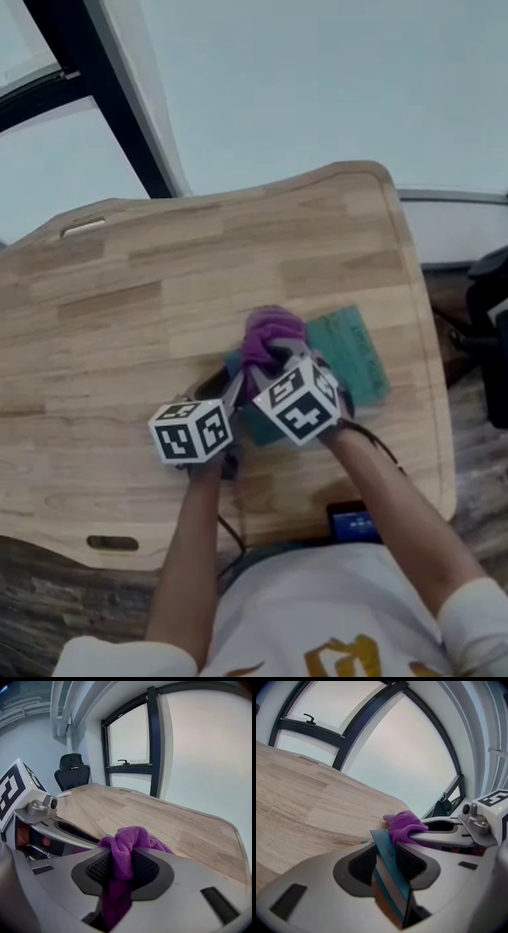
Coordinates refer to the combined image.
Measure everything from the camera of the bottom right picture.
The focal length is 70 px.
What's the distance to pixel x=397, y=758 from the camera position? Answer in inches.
Approximately 26.8 inches.
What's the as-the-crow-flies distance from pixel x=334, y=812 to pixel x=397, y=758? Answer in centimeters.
Approximately 79.3 centimeters.
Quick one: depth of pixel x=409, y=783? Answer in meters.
Approximately 0.882 meters.
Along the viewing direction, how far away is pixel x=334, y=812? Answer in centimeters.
Approximately 14.0 centimeters.
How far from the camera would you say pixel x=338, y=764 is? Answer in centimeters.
Approximately 52.1 centimeters.
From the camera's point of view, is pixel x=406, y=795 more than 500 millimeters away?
Yes.
